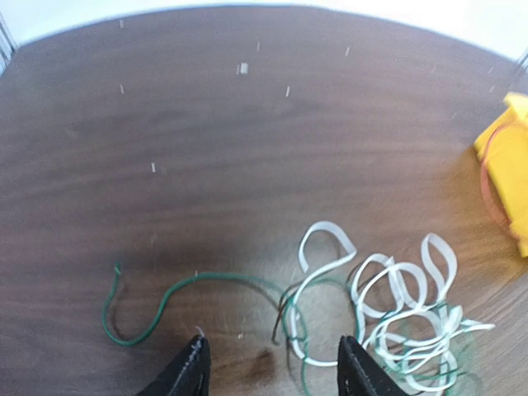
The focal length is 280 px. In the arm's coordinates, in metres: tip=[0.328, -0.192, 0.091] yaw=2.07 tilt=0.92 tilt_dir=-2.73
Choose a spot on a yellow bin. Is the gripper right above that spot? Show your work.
Yellow bin: at (506, 158)
Where the gripper would land: (259, 346)
Offset right in the image ~ 0.256 m
Offset up in the image ~ 0.153 m
Image right, in the arm's axes = (cos(yaw), sin(yaw)) = (cos(2.07), sin(2.07)) = (-0.479, 0.878)
Image up, in the arm's axes = (-sin(yaw), cos(yaw)) = (-0.878, -0.479)
Move = offset right * image right + offset up * image up = 0.256 * (-0.479, 0.878) + 0.153 * (-0.878, -0.479) = (-0.257, 0.151) m
New position = tip + move = (0.328, -0.192) + (-0.257, 0.151) = (0.071, -0.041) m
Length of the move = sqrt((-0.257)**2 + 0.151**2) = 0.298 m
Lined up (within 0.02 m)? 0.298 >= 0.02, so no
